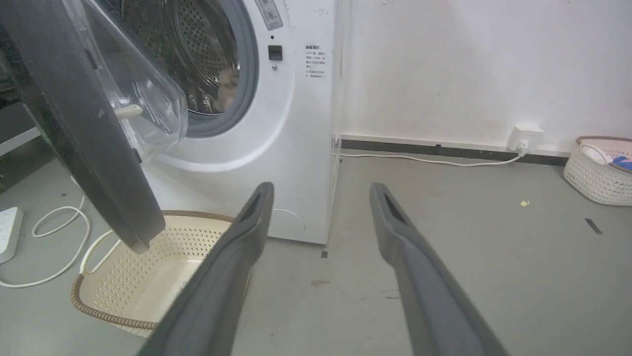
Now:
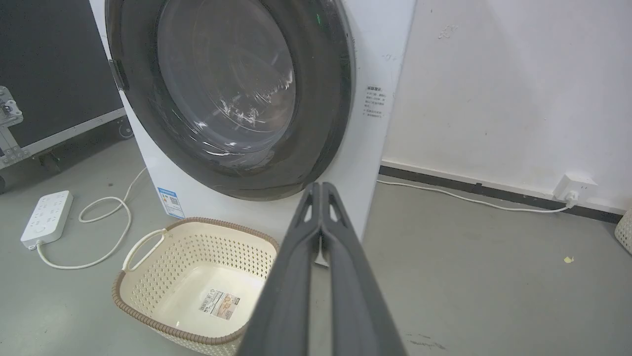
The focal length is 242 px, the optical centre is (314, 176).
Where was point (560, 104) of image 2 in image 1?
[503, 58]
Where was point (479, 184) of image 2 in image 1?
[438, 145]
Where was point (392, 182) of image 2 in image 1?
[358, 155]
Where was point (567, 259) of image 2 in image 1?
[523, 202]
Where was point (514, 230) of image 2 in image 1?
[474, 183]
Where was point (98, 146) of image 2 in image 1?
[44, 157]
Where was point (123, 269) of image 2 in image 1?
[81, 272]
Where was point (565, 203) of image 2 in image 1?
[517, 153]
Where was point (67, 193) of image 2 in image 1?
[15, 209]
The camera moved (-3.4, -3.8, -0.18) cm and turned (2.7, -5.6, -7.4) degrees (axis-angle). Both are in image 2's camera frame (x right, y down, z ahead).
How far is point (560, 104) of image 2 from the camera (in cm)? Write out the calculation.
In image 1: (503, 58)
Lens distortion: too large to triangulate
Depth: about 71.6 cm
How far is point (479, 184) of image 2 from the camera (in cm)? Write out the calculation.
In image 1: (438, 145)
Lens distortion: small
Without the rotation = (438, 145) rotated by (-2.7, 5.6, 7.4) degrees = (471, 174)
Shift in y = 174 - 184 = -10 px
Pixels from centre = 174 - 176 = -2 px
Depth = (focal length * move down - pixels from centre * move ahead) / shift = (242 * (-3.8) - (-2) * (-0.18)) / (-10) = (-919.6 - 0.36) / (-10) = -919.96 / (-10) = 92.0 cm
